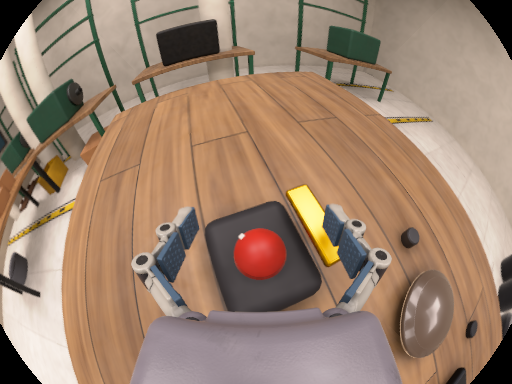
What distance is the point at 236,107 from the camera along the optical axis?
45.2cm

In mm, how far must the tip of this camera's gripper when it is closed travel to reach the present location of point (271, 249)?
37

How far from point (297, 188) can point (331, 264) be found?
8.5 centimetres

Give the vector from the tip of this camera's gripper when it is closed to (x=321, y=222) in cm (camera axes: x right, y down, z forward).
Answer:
(5.9, 0.8, 1.7)

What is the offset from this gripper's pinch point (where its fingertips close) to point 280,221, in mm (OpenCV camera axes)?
(24, 13, 57)

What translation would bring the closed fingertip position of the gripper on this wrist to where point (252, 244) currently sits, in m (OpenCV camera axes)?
(-0.007, 0.028, 0.017)

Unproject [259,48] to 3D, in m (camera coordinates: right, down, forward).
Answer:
(0.083, -3.387, 3.110)

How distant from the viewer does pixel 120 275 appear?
0.19 m

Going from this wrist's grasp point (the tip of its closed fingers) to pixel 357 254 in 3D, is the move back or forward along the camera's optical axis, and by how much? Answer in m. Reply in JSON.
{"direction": "back", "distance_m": 0.056}

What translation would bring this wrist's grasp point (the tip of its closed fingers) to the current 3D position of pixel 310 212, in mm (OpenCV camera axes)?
(49, -1, 24)

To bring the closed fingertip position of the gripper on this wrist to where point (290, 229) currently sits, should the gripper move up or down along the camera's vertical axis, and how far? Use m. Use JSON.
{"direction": "down", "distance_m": 0.022}

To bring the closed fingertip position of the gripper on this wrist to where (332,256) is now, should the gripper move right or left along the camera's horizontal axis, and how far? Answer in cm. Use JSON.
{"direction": "right", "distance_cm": 6.4}

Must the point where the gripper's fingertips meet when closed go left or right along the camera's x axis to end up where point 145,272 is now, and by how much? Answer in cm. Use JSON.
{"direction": "left", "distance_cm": 6.2}

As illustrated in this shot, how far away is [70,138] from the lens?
1511mm

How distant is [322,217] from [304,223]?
0.064ft

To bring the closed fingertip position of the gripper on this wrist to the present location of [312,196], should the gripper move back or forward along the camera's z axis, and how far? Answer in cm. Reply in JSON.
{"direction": "forward", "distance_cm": 3.5}

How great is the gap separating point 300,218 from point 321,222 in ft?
0.07

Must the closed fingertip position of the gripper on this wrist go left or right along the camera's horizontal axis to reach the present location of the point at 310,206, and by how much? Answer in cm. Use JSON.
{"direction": "right", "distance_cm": 5.0}

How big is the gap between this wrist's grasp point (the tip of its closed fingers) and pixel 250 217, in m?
0.06

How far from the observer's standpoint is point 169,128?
0.41 meters
